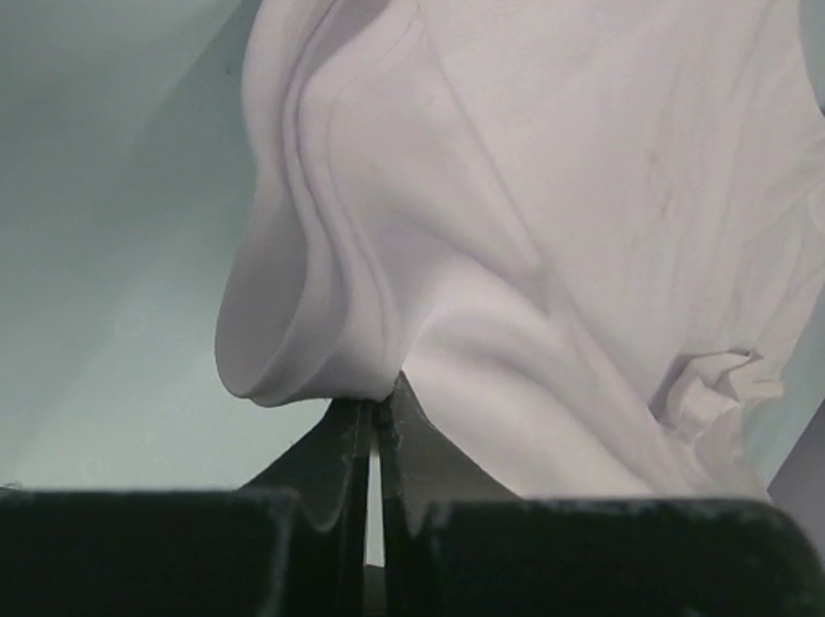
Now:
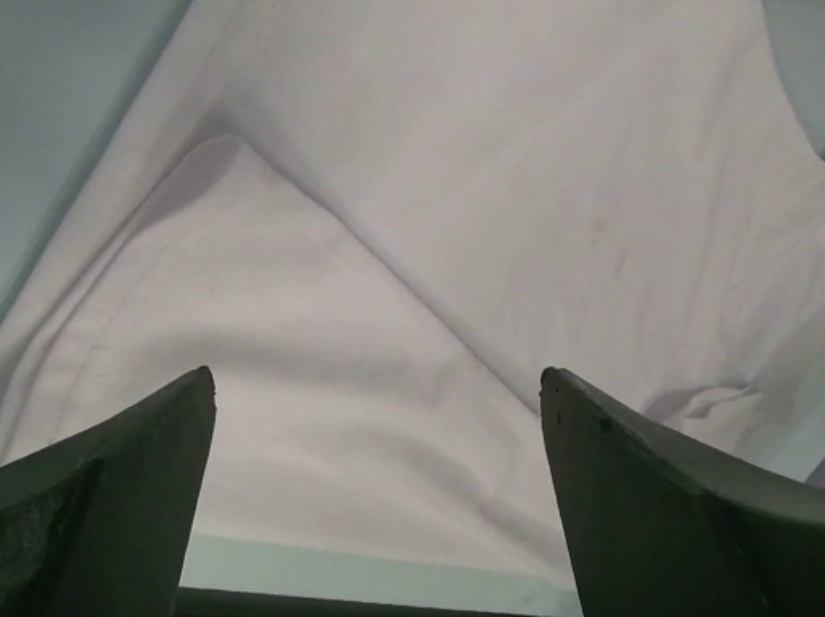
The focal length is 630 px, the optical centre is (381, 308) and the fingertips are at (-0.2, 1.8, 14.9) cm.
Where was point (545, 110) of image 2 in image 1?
[626, 24]
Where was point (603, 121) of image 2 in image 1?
[668, 45]
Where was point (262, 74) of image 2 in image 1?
out of view
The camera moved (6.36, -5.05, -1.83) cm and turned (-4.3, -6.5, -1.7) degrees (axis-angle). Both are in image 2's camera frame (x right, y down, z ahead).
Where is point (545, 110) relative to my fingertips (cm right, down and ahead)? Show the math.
In image 1: (626, 24)
Lens distortion: small
Corrected for the turn = (626, 24) rotated by (4.3, 6.5, 1.7) degrees = (734, -44)
Parallax in x = 734 - 545 = 189 px
Pixels from centre = 734 - 381 = 353 px
Depth = (focal length × move right - pixels from centre × move ahead) / parallax = (630 × 6.36 - 353 × (-1.83)) / 189 = (4006.8 - (-645.99)) / 189 = 4652.79 / 189 = 24.6 cm
Right of the camera = (x - centre x) × depth / focal length = (545 - 381) × 24.6 / 630 = 6.4 cm
Down from the camera = (y - centre y) × depth / focal length = (110 - 308) × 24.6 / 630 = -7.7 cm
Offset = (right, down, depth) - fingertips = (6.4, -7.7, 24.6) - (-0.2, 1.8, 14.9) = (6.6, -9.5, 9.7) cm
Between the fingers? no
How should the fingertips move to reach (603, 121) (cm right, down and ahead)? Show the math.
In image 1: (668, 45)
Lens distortion: small
Corrected for the turn = (668, 45) rotated by (4.3, 6.5, 1.7) degrees = (782, -21)
Parallax in x = 782 - 603 = 179 px
Pixels from centre = 782 - 381 = 401 px
Depth = (focal length × move right - pixels from centre × move ahead) / parallax = (630 × 6.36 - 401 × (-1.83)) / 179 = (4006.8 - (-733.83)) / 179 = 4740.63 / 179 = 26.5 cm
Right of the camera = (x - centre x) × depth / focal length = (603 - 381) × 26.5 / 630 = 9.3 cm
Down from the camera = (y - centre y) × depth / focal length = (121 - 308) × 26.5 / 630 = -7.9 cm
Offset = (right, down, depth) - fingertips = (9.3, -7.9, 26.5) - (-0.2, 1.8, 14.9) = (9.5, -9.7, 11.6) cm
Between the fingers? no
